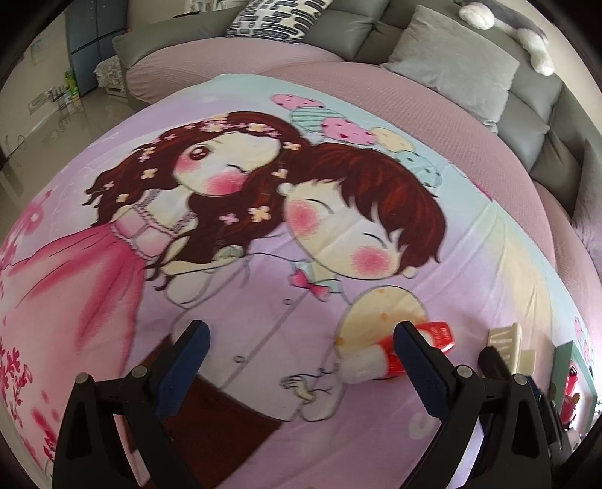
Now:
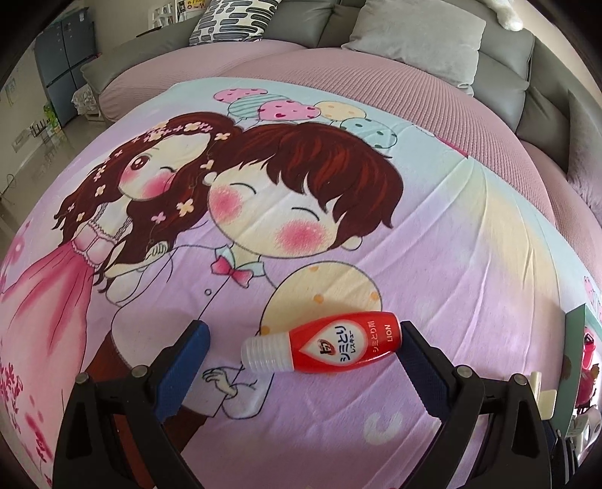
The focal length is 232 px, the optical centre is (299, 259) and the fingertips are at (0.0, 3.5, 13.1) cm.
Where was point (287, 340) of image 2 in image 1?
[376, 353]
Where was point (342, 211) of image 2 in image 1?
[404, 243]
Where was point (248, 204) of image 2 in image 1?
[325, 223]
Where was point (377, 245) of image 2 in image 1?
[428, 276]
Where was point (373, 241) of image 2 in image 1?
[426, 272]
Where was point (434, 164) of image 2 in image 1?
[467, 206]
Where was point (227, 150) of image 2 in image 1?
[299, 162]
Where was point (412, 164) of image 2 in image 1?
[452, 204]
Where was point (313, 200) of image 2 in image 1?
[381, 229]
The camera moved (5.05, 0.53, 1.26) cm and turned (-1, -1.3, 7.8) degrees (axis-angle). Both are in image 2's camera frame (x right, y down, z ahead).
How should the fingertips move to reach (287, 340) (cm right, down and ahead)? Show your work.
Same point in image 1: (376, 353)
Lens distortion: too large to triangulate
Depth: about 9.9 cm
Right of the camera: about -0.6 cm
Down from the camera: about 3.6 cm
From the fingertips = (right, down, depth) - fingertips = (-0.6, 3.6, 9.9) - (0.0, 3.5, 13.1) = (-0.6, 0.1, -3.2) cm
Between the fingers? maybe
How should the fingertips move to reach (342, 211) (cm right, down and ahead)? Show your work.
Same point in image 1: (404, 243)
Lens distortion: too large to triangulate
Depth: about 14.4 cm
Right of the camera = (x - centre x) * depth / focal length = (342 - 299) * 14.4 / 232 = 2.7 cm
Down from the camera = (y - centre y) * depth / focal length = (211 - 259) * 14.4 / 232 = -3.0 cm
From the fingertips = (right, down, depth) - fingertips = (2.7, -3.0, 14.4) - (0.0, 3.5, 13.1) = (2.7, -6.5, 1.3) cm
Between the fingers? no
